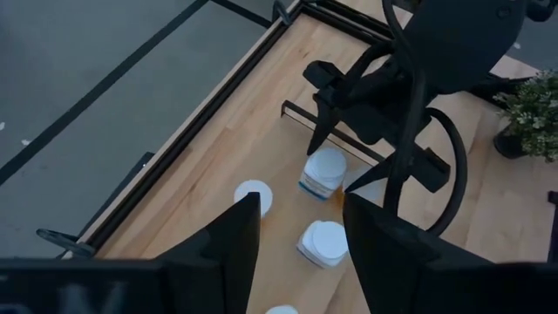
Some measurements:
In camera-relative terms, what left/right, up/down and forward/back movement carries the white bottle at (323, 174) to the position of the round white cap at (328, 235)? right: 1 mm; down: 62 mm; back: 29 mm
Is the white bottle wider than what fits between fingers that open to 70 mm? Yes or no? no
